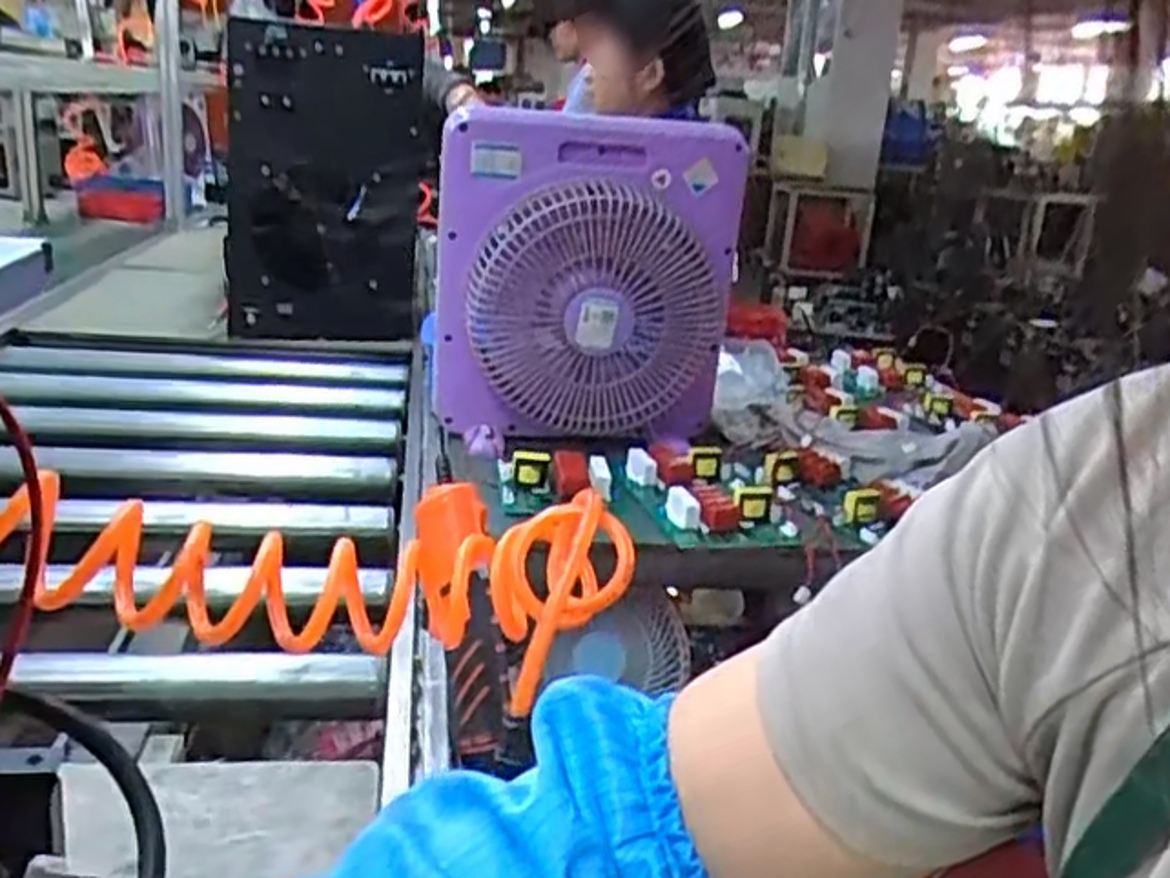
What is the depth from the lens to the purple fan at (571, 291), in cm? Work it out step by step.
Opposite edges: (591, 115), (591, 438)
Real span across the line of sight: about 34.7 cm
Span in the image = 438 - 115 = 323 px
Focal length: about 1060 px
Distance = focal length * real span / span in the image = 1060 * 34.7 / 323 = 113.9 cm
